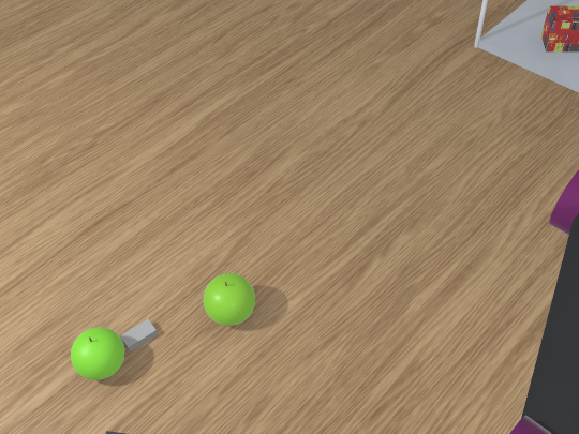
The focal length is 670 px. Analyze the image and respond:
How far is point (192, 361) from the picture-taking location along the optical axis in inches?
40.35

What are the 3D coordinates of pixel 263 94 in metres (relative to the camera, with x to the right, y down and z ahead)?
(-0.056, -0.258, 1.424)

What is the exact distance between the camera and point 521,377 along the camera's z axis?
3.220 ft

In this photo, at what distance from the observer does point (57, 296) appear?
111.5 centimetres

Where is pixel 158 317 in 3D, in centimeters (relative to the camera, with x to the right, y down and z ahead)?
(-21.0, 16.1, 107.9)

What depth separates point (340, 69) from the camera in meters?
1.468

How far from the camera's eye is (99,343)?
973mm

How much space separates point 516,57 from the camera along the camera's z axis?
1.440 meters

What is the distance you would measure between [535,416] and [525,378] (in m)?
0.519

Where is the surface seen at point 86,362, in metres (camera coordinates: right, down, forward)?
(-0.290, 0.208, 0.965)

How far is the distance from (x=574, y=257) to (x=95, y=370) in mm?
663

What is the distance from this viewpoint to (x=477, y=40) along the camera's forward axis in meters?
1.478

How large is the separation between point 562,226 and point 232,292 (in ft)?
1.594

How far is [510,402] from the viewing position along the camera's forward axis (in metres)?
0.958

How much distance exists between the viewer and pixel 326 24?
5.181 feet
